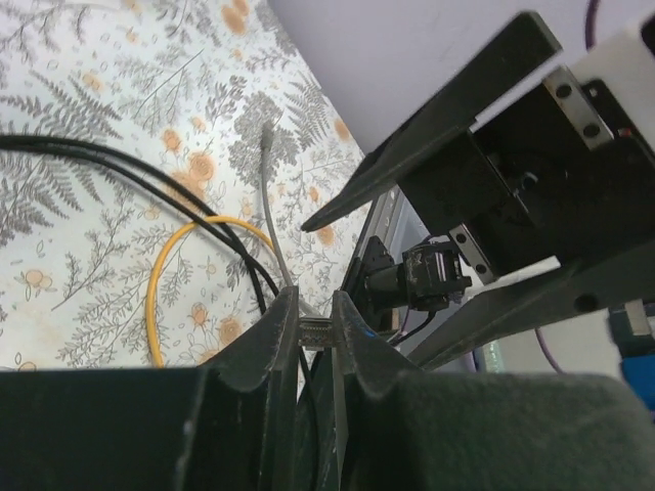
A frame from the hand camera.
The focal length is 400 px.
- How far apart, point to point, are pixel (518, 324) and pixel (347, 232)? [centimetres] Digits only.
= 44.8
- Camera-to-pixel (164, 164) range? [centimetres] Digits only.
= 37.9
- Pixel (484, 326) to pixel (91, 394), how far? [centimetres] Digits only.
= 15.9
